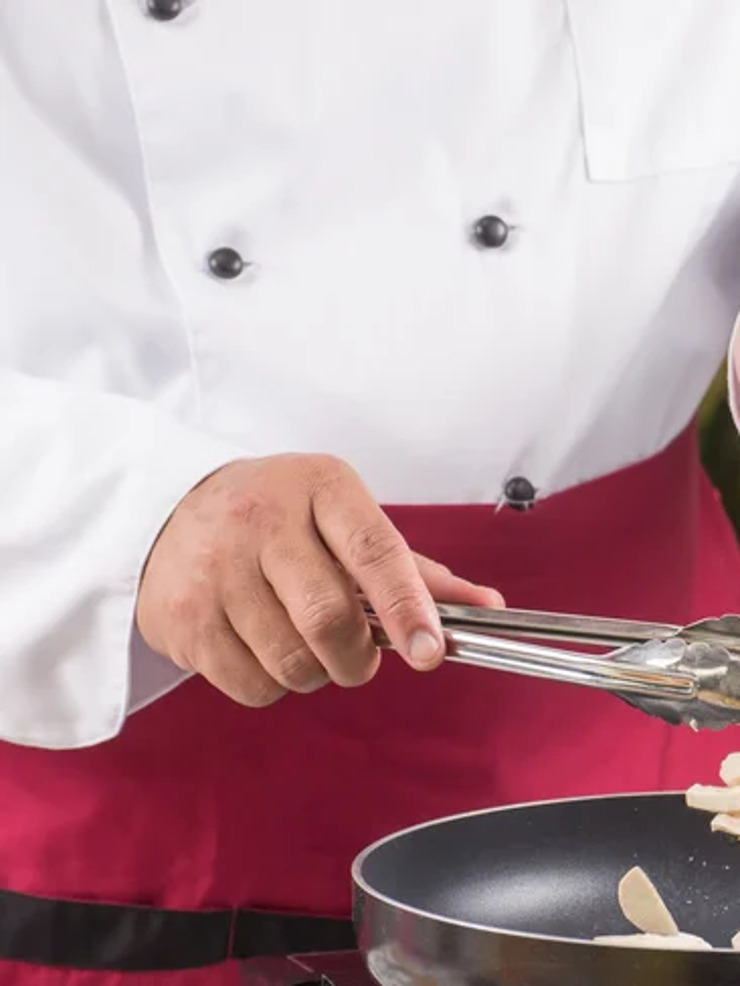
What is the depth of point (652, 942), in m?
1.783
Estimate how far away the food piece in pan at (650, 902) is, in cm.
187.4
